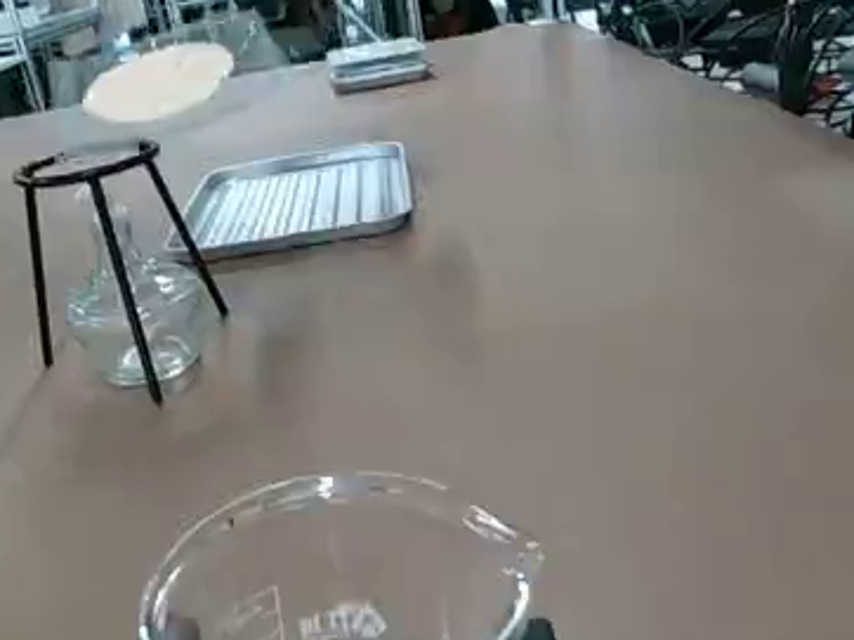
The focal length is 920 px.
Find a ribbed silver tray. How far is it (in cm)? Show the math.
Location: (338, 194)
Edge pixels: (188, 218), (409, 183)
Size in pixels = sqrt((409 - 188)**2 + (218 - 183)**2) = 224 px
Physical size ~ 19.6 cm
Depth = focal length * physical size / size in pixels = 920 * 19.6 / 224 = 80.5 cm
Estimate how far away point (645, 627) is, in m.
0.296
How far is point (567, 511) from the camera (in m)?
0.358
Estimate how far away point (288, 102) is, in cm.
132.5
